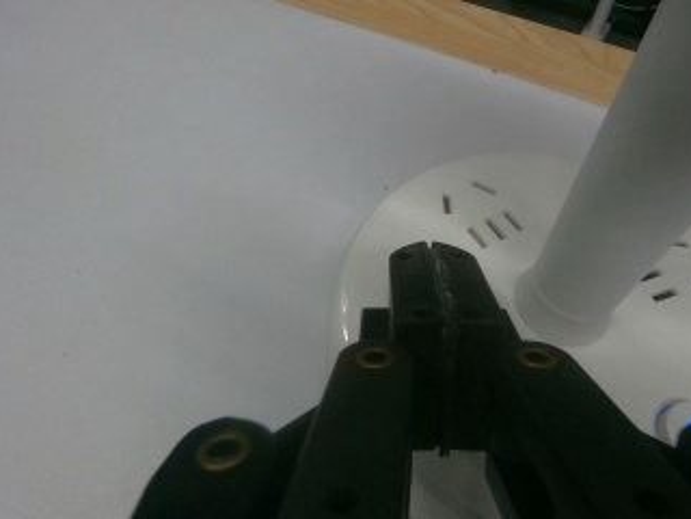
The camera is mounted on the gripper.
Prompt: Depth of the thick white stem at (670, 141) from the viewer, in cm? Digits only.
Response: 6.6

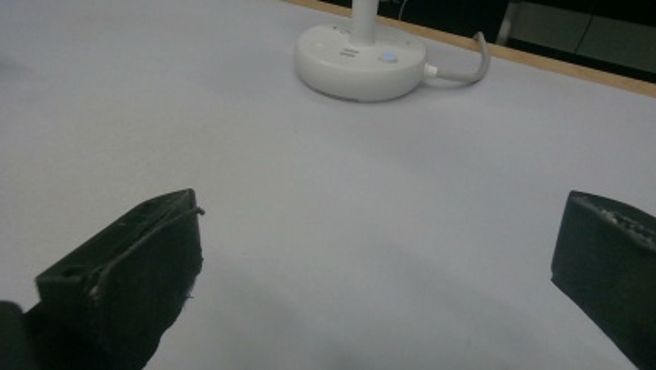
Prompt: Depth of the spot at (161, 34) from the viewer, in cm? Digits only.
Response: 39.5

